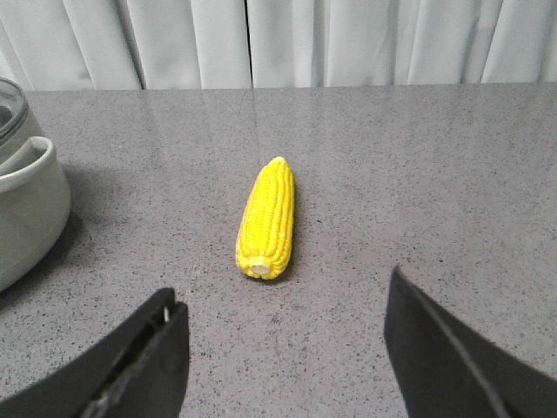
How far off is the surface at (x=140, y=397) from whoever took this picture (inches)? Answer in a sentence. In camera coordinates, the surface at (x=140, y=397) has a depth of 3.3 inches.
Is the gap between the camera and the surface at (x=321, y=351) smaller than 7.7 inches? no
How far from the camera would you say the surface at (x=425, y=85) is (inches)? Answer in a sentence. The camera is separated from the surface at (x=425, y=85) by 28.9 inches.
